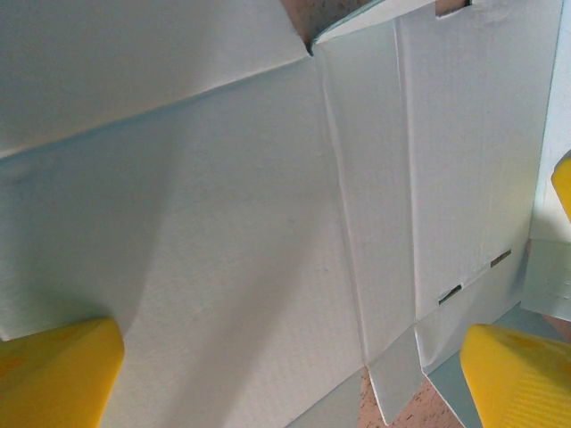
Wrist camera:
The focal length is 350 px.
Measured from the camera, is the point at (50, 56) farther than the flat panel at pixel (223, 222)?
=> no
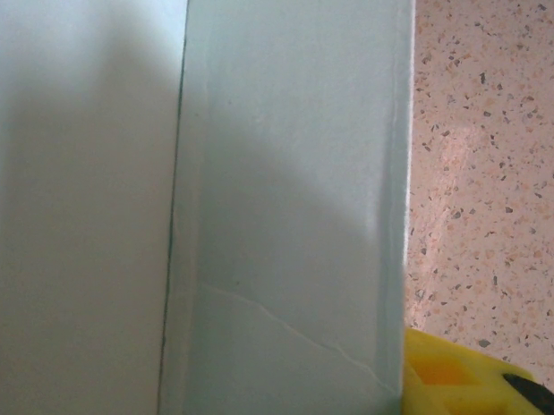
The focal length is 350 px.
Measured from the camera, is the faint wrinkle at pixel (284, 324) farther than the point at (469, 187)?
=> no
